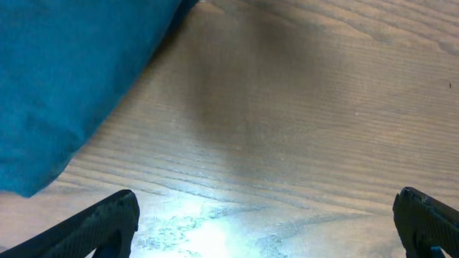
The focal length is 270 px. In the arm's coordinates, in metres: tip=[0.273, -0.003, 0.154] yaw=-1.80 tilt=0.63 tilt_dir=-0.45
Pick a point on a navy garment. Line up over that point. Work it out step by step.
Navy garment: at (90, 8)
Spot straight below the gripper: (238, 169)
Error right in the image ≈ -0.106 m
Error up in the image ≈ 0.111 m
Image right, in the arm's axes = (cos(yaw), sin(yaw)) = (cos(-1.80), sin(-1.80)) = (-0.227, -0.974)
Image up, in the arm's axes = (-sin(yaw), cos(yaw)) = (0.974, -0.227)
Move = error right × image right + error up × image up = -0.106 × (-0.227, -0.974) + 0.111 × (0.974, -0.227) = (0.132, 0.078) m
New position = tip + move = (0.273, -0.003) + (0.132, 0.078) = (0.405, 0.075) m
Distance to move = √(0.132² + 0.078²) = 0.153 m
Already lined up (within 0.02 m)? 0.153 ≥ 0.02, so no
